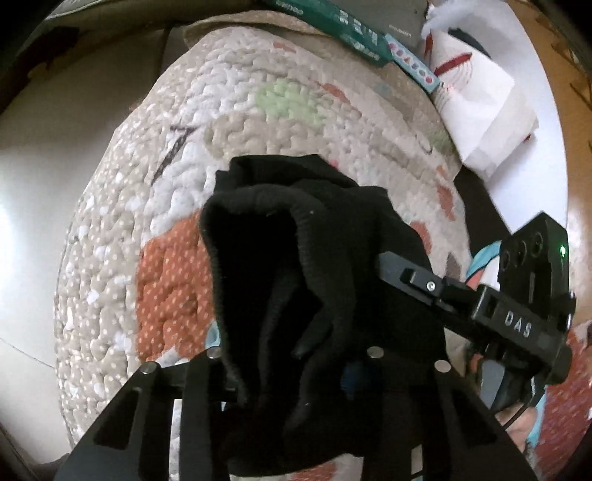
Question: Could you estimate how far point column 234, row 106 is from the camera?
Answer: 0.179m

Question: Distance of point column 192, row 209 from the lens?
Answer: 0.138m

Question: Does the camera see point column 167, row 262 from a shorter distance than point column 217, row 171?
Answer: Yes

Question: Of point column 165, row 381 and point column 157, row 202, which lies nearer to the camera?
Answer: Point column 165, row 381

